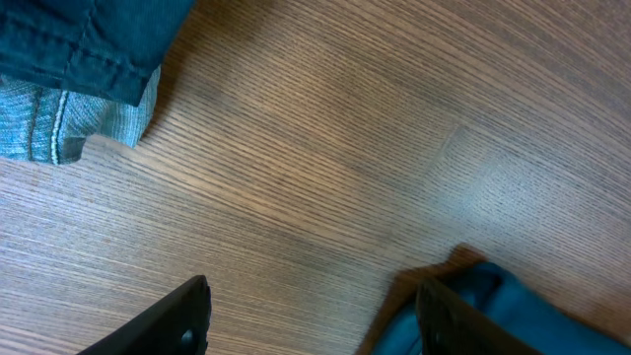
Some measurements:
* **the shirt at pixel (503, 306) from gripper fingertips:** 19.2 centimetres
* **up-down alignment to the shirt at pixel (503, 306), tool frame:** 10.7 centimetres down
